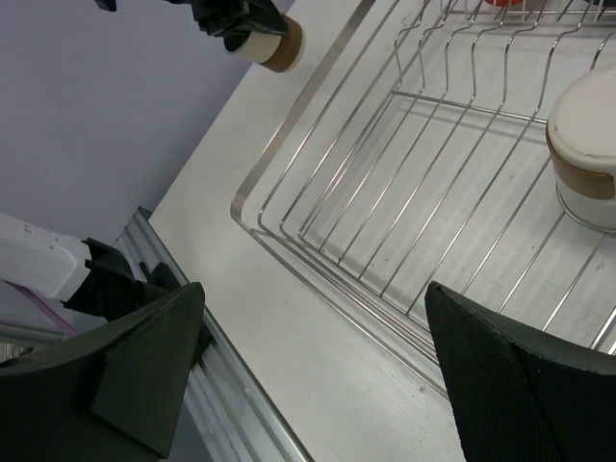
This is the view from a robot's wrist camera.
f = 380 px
Operator: Camera-wise, the spot at [479, 428] or the spot at [264, 238], which is closer?
Robot: In this photo, of the spot at [479, 428] and the spot at [264, 238], the one closer to the camera is the spot at [479, 428].
Operator: Depth of the spot at [415, 272] from the viewer?
Robot: The spot at [415, 272] has a depth from the camera of 34.7 cm.
Operator: is the spot at [265, 276] closer than 30 cm to the camera
True or false?
Robot: false
Operator: Give me the range from the camera to the spot at [310, 154].
Robot: The spot at [310, 154] sits 50.2 cm from the camera.
Operator: Please verify whether the lens is less than 70 cm from the spot at [543, 31]. True or false?
Robot: true
Operator: Say the depth of the spot at [128, 296].
Robot: In camera coordinates, the spot at [128, 296] has a depth of 45.6 cm.
Operator: What distance is there between the spot at [543, 31] and the spot at [265, 276]?
Robot: A string stretched from the spot at [543, 31] to the spot at [265, 276] would measure 39.0 cm.
